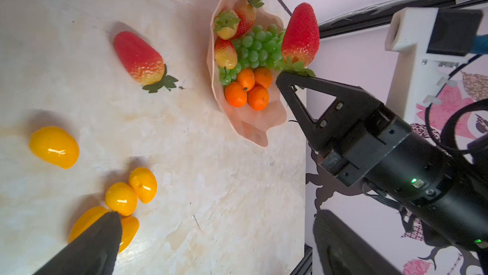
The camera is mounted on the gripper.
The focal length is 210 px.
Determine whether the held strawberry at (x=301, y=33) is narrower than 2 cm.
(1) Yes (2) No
(2)
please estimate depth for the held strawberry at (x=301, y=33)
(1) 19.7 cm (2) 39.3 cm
(1)
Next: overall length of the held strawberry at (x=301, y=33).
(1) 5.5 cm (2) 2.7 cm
(1)
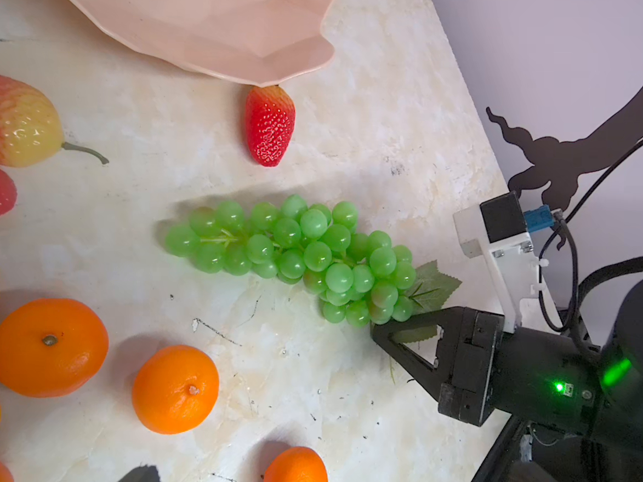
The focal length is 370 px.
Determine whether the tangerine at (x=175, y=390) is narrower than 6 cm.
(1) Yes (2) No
(1)
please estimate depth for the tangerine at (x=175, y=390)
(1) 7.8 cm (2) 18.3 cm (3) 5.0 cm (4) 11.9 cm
(2)
